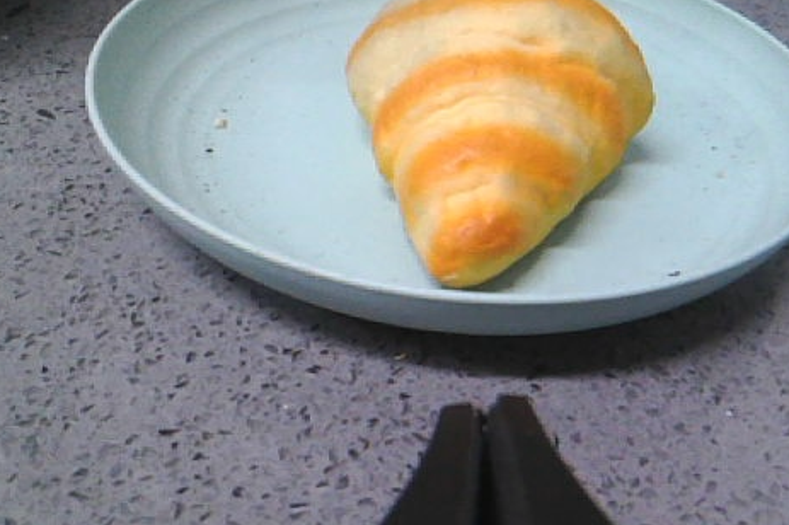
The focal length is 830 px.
[request] Determine the lateral and vertical displacement of the end effector required to align it with the bread in the end effector's frame.
[reply] right 0.003 m / up 0.030 m
[request] find the forward offset of the bread from the fingertips along the gripper's axis
[reply] 0.104 m
